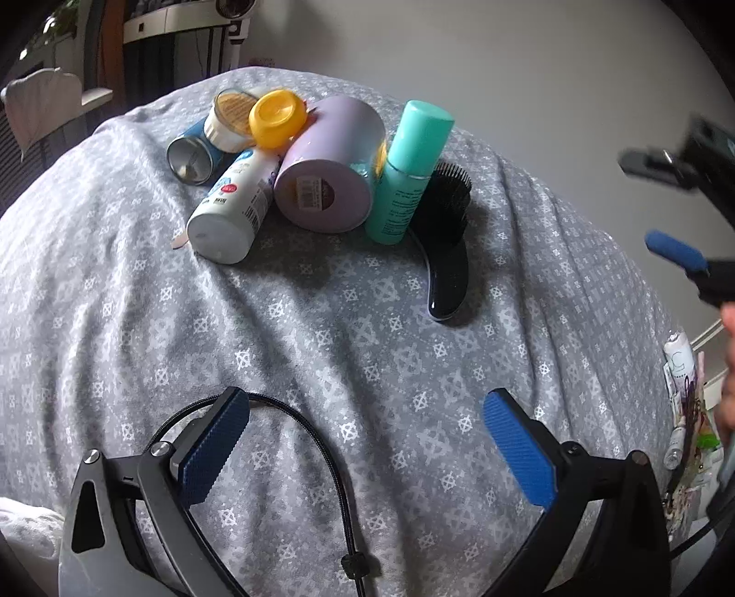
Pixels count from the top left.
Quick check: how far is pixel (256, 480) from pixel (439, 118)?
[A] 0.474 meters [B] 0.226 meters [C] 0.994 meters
B
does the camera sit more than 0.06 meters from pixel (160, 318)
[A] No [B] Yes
B
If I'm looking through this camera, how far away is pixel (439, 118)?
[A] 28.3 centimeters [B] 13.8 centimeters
B
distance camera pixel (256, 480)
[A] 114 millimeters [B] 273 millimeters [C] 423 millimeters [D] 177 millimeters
A
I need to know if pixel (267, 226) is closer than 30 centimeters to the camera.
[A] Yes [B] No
A
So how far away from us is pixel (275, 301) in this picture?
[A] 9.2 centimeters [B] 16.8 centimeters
B
